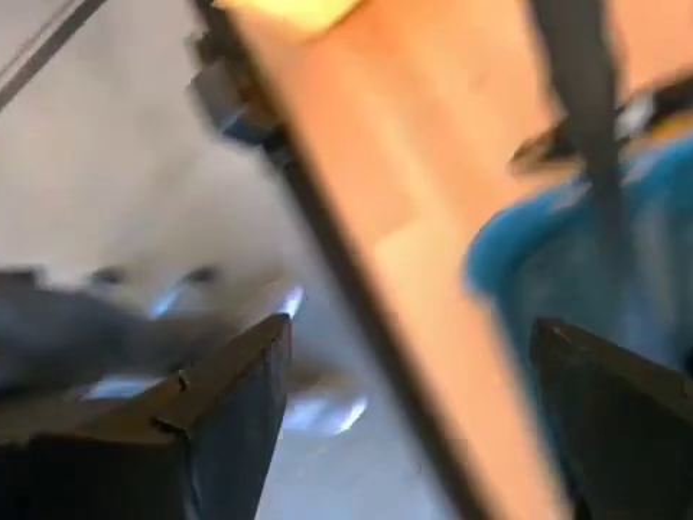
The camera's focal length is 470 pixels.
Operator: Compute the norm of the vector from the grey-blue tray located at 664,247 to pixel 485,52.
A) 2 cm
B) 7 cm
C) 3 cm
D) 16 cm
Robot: D) 16 cm
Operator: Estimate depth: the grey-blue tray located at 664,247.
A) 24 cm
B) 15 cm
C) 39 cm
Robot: A) 24 cm
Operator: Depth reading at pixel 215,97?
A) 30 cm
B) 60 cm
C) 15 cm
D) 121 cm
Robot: A) 30 cm
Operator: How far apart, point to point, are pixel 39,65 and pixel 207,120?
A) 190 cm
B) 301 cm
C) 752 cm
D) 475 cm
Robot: A) 190 cm
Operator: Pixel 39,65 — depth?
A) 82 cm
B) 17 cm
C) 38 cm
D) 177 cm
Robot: D) 177 cm
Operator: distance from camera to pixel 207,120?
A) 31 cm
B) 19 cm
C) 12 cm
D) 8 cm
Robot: A) 31 cm
